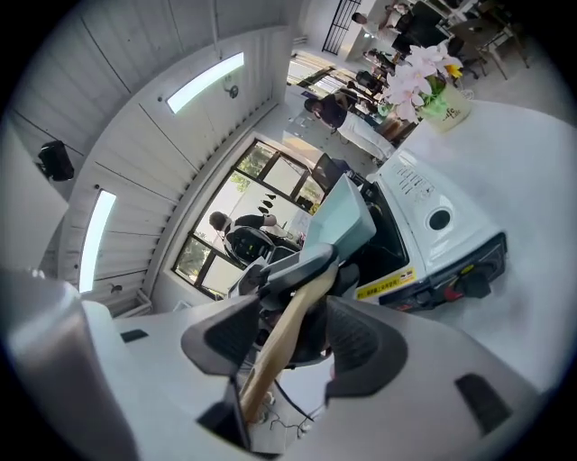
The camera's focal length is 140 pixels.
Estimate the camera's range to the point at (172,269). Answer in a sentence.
The depth of the point at (172,269) is 2.36 m.
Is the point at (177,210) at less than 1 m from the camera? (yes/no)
no
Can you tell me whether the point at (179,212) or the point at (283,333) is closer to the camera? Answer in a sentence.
Between the point at (179,212) and the point at (283,333), the one closer to the camera is the point at (283,333).
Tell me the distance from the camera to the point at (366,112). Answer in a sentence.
In this image, the depth of the point at (366,112) is roughly 3.25 m.
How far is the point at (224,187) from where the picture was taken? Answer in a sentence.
Seen from the camera, the point at (224,187) lies at a depth of 2.77 m.
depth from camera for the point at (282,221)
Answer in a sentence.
From where the picture was taken, the point at (282,221) is about 2.89 m away.
